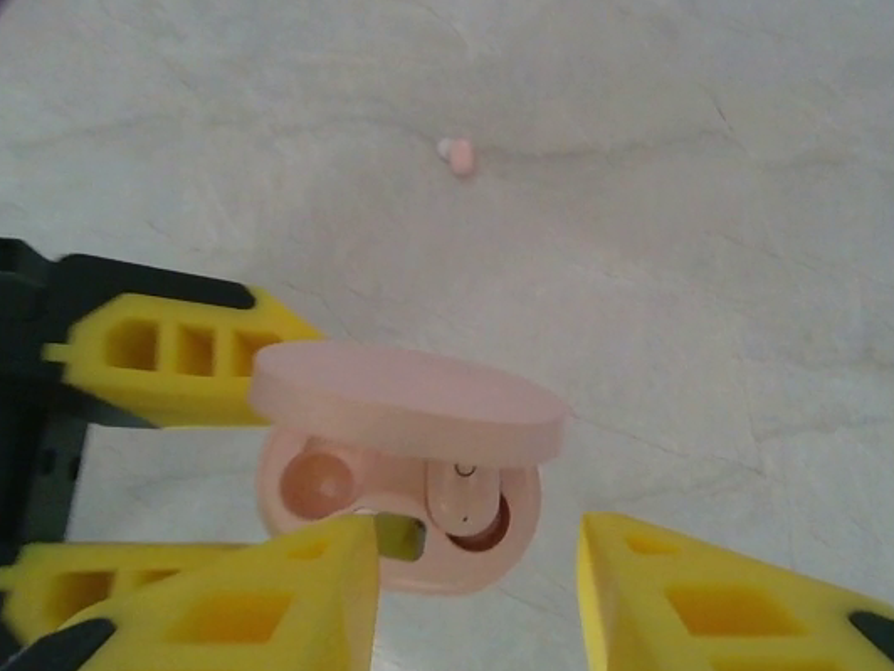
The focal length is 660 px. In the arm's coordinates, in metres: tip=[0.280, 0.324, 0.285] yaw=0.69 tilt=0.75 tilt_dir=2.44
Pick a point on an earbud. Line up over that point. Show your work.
Earbud: pixel (462, 493)
Where the gripper would land: (508, 528)
Offset right in the picture ≈ -0.008 m
Offset up in the picture ≈ 0.007 m
Picture right, in the arm's axes = (cos(yaw), sin(yaw)) = (cos(0.69), sin(0.69)) = (0.771, 0.637)
Picture up, in the arm's axes = (-sin(yaw), cos(yaw)) = (-0.637, 0.771)
Move = offset right × picture right + offset up × picture up = -0.008 × (0.771, 0.637) + 0.007 × (-0.637, 0.771) = (-0.011, 0.000) m
New position = tip + move = (0.280, 0.324) + (-0.011, 0.000) = (0.269, 0.324) m
Distance to move = √((-0.011)² + 0.000²) = 0.011 m
Already lined up (within 0.02 m)? 0.011 < 0.02, so yes
